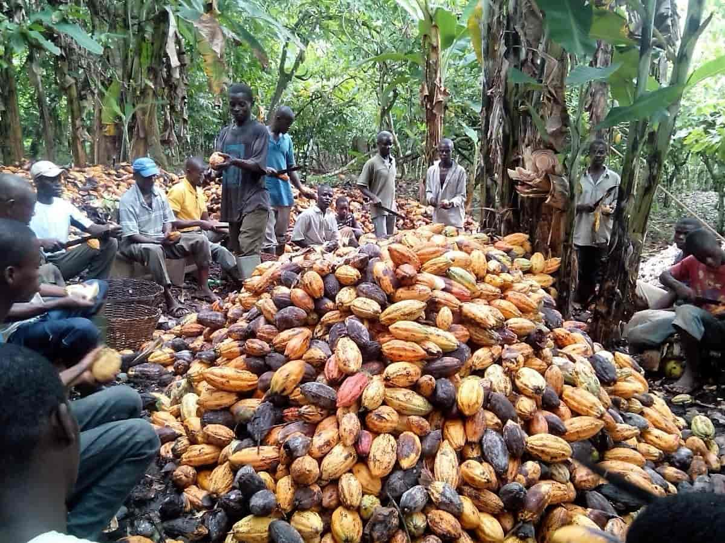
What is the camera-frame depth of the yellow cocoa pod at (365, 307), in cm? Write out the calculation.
Edges: (350, 303), (380, 313)
True span parallel to the image plane ≈ 13.5 cm
Span in the image = sqrt((380 - 350)^2 + (313 - 303)^2) = 32 px
Focal length ≈ 540 px
Depth = focal length * true span / span in the image = 540 * 13.5 / 32 = 227.8 cm
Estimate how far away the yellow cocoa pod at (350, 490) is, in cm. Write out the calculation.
Edges: (349, 472), (351, 508)
True span parallel to the image plane ≈ 12.2 cm
Span in the image = sqrt((351 - 349)^2 + (508 - 472)^2) = 36 px
Depth = focal length * true span / span in the image = 540 * 12.2 / 36 = 183.0 cm
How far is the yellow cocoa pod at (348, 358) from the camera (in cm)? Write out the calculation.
Edges: (347, 336), (347, 375)
True span parallel to the image plane ≈ 14.9 cm
Span in the image = 375 - 336 = 39 px
Depth = focal length * true span / span in the image = 540 * 14.9 / 39 = 206.3 cm
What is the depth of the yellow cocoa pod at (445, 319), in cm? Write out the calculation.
Edges: (445, 306), (445, 330)
True span parallel to the image plane ≈ 10.3 cm
Span in the image = 330 - 306 = 24 px
Depth = focal length * true span / span in the image = 540 * 10.3 / 24 = 231.8 cm
